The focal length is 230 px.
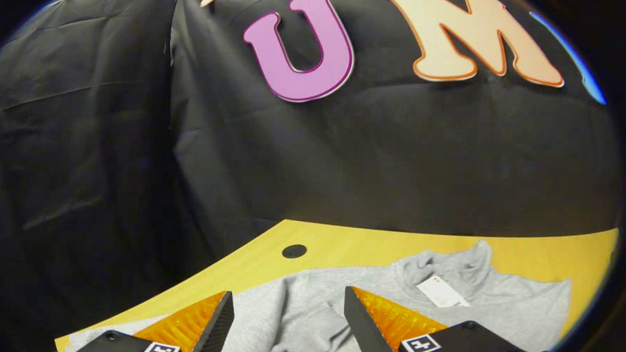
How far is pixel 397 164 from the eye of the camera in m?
0.44

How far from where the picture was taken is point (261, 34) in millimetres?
476

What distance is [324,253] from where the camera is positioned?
1.484ft

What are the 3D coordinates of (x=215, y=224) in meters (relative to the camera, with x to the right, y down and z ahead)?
(-0.353, 0.199, 0.748)

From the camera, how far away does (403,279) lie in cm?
29.6

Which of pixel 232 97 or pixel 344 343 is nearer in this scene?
pixel 344 343

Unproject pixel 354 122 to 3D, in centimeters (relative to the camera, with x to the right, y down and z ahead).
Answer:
(9.0, -13.0, 46.1)

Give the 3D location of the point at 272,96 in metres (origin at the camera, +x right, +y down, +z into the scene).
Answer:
(-0.098, -0.233, 0.542)

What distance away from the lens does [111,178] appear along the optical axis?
1.877 feet

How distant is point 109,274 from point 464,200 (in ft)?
3.65

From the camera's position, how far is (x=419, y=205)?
446mm

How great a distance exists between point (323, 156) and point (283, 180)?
0.503ft

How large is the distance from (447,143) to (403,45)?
231 mm

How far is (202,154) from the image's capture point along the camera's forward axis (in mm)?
677

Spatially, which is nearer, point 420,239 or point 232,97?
point 420,239

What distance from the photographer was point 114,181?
580 millimetres

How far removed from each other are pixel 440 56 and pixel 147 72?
956 millimetres

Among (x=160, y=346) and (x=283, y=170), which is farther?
(x=283, y=170)

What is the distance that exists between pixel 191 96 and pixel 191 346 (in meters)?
0.82

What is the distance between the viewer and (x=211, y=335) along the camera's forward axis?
0.08m

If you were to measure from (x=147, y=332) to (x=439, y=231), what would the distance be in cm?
52.6

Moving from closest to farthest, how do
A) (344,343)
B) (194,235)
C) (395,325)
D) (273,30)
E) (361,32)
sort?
(395,325), (344,343), (361,32), (273,30), (194,235)

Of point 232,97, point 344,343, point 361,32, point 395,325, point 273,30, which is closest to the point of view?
point 395,325
